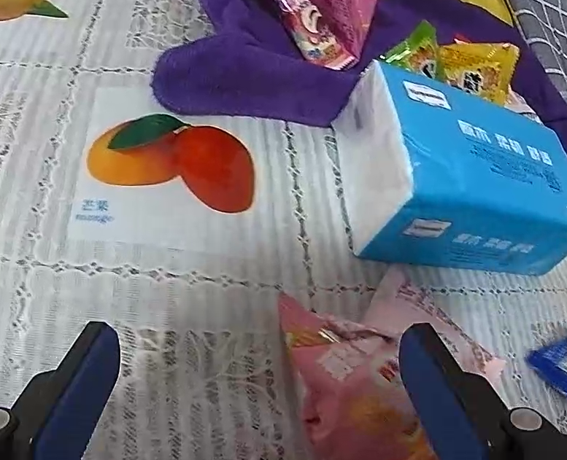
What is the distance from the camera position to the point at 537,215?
0.677 ft

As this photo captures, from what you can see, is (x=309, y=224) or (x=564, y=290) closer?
(x=309, y=224)

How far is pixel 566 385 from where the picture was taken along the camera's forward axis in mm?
214

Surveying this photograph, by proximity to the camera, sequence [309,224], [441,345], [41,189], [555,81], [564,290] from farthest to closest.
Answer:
[555,81] > [564,290] > [309,224] > [41,189] > [441,345]

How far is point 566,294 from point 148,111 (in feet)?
0.975

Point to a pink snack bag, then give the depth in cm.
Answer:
(352, 405), 13.5 cm

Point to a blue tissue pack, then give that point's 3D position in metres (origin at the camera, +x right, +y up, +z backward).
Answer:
(468, 179), at (0.085, 0.022, -0.193)

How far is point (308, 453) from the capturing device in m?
0.159

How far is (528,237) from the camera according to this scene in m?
0.221

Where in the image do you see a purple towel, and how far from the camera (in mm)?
(246, 63), 217 mm

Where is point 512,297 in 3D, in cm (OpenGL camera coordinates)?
(14.1, -4.2, -24.8)

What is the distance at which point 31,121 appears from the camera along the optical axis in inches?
7.48

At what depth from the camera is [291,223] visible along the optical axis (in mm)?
216

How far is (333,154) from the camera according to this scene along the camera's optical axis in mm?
253

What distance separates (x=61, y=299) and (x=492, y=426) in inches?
5.91

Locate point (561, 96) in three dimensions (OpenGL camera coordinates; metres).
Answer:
(0.277, 0.128, -0.367)

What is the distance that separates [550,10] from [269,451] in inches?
22.96

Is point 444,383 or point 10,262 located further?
point 10,262

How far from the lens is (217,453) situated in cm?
14.8

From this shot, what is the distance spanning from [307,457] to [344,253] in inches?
3.92
